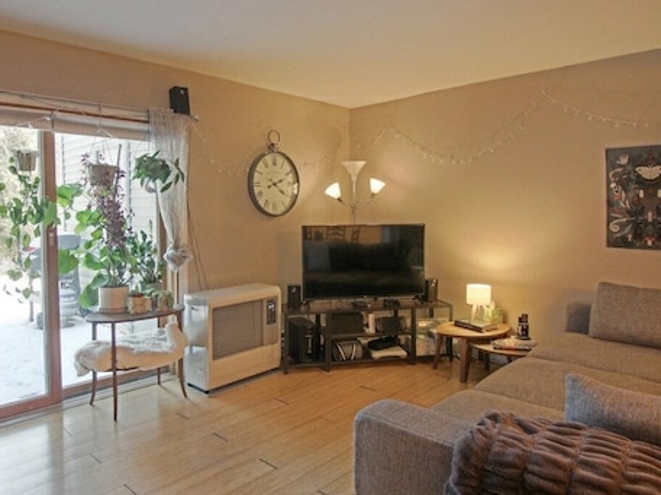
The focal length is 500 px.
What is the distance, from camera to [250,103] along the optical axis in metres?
4.33

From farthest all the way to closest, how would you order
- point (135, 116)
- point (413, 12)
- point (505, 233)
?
1. point (505, 233)
2. point (135, 116)
3. point (413, 12)

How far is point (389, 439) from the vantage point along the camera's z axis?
167cm

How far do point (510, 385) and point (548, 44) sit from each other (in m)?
2.24

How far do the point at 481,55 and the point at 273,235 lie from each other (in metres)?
2.26

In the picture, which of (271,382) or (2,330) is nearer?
(2,330)

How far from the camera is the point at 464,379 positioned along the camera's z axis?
12.9ft

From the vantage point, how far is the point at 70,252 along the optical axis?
339cm

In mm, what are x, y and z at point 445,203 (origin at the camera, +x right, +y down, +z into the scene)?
(1058, -410, 4683)

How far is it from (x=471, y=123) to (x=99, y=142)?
10.0ft

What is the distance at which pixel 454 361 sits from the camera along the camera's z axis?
4.53 m

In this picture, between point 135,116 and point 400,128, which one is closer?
point 135,116

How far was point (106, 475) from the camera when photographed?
2.52 meters

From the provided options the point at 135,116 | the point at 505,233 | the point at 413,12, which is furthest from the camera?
the point at 505,233

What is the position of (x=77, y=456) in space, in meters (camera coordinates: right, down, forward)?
(-1.40, 1.15, 2.70)

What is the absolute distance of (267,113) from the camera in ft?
14.7

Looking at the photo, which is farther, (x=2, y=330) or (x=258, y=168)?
(x=258, y=168)

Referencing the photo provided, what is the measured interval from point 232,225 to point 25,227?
61.9 inches

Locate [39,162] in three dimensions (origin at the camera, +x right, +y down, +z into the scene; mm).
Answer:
(-1917, -560, 3214)

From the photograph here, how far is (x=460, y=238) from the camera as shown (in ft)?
15.2

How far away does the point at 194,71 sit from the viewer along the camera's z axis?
3.89 meters

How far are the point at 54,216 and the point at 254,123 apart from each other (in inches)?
72.9

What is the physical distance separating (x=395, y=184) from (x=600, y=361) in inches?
100
